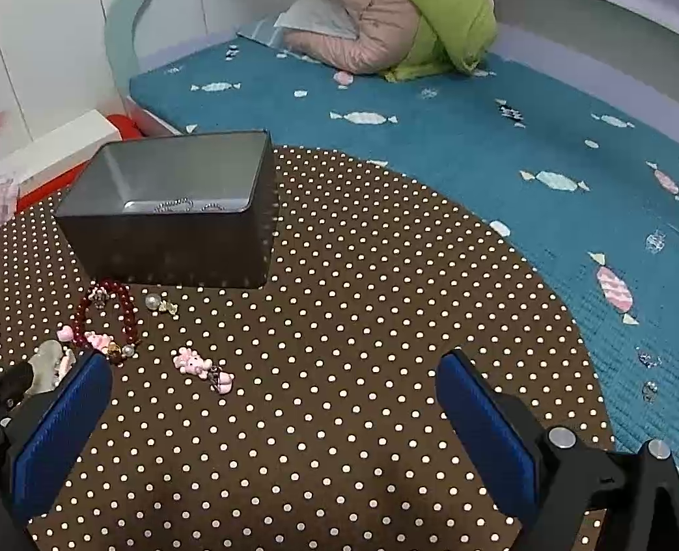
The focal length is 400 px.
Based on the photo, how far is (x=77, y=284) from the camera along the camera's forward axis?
10.42 inches

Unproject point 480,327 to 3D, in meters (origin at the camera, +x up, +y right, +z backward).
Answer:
(-0.034, 0.091, -0.248)

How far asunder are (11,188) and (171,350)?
1095 mm

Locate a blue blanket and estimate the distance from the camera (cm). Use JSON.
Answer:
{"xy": [499, 155], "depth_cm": 87.0}

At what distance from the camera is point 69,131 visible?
1077 mm

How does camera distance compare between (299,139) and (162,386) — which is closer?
(162,386)

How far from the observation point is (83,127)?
1.086m

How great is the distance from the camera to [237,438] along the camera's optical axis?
20.0 cm

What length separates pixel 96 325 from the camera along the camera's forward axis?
24.2cm

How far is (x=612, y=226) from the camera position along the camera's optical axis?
71.0 centimetres

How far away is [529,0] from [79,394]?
1.630m

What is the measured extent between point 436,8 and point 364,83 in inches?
13.25

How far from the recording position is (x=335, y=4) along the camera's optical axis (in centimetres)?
111.3

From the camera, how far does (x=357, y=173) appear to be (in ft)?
1.152

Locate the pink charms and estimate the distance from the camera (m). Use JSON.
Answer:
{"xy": [199, 363], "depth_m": 0.221}

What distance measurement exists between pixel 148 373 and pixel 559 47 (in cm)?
157.4

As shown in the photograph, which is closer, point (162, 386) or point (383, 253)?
point (162, 386)

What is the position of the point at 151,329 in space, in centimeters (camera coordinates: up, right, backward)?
(-3.8, -12.2, -24.2)

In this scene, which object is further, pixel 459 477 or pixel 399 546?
pixel 459 477
